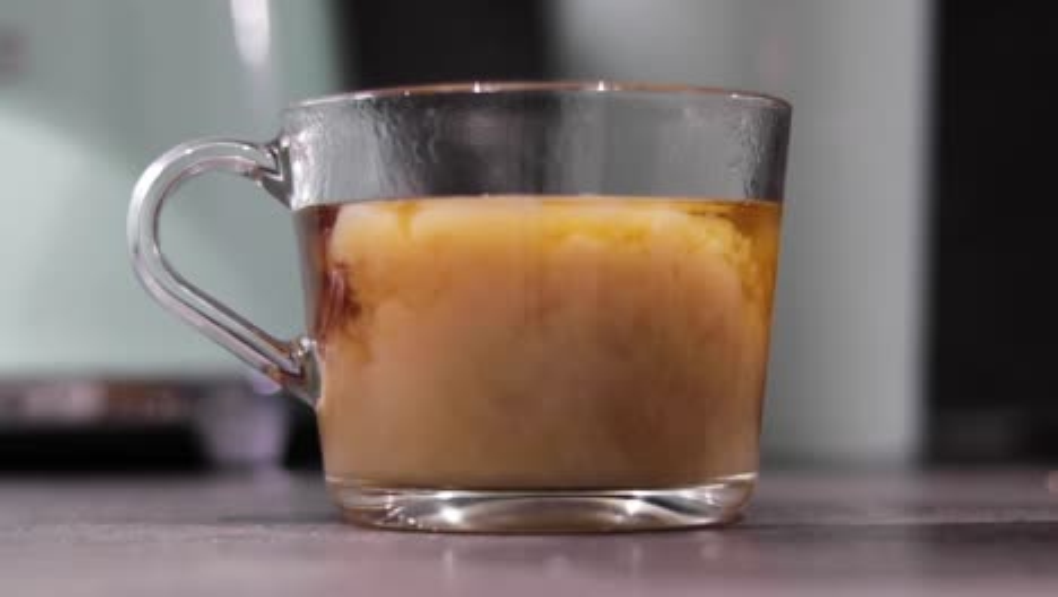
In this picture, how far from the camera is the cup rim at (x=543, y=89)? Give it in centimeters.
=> Maybe 54.3 cm.
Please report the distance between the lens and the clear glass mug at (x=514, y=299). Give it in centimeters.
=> The camera is 53.6 cm from the clear glass mug at (x=514, y=299).
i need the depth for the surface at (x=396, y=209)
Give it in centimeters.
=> The camera is 54.5 cm from the surface at (x=396, y=209).
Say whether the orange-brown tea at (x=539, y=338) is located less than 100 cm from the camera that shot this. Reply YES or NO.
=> YES
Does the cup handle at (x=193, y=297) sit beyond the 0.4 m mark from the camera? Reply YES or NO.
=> YES
